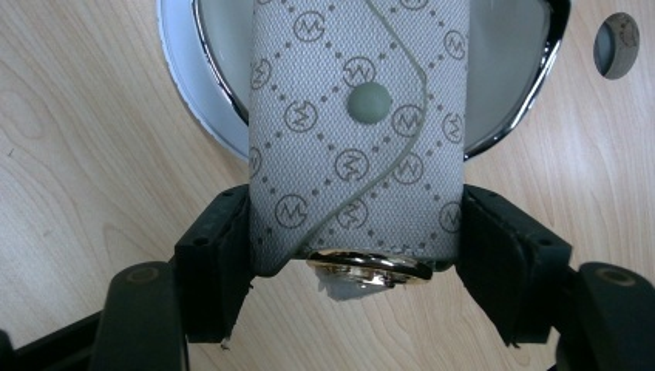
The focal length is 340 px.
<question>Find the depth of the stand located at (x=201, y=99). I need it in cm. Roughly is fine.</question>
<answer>approximately 17 cm</answer>
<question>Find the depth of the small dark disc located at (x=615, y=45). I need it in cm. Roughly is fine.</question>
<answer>approximately 27 cm</answer>
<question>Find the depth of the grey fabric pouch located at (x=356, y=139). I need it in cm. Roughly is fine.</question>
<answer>approximately 8 cm</answer>
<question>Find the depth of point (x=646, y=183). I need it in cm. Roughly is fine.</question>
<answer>approximately 30 cm</answer>
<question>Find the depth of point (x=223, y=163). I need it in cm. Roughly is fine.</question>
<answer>approximately 19 cm</answer>
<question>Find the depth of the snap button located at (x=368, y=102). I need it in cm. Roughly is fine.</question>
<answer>approximately 8 cm</answer>
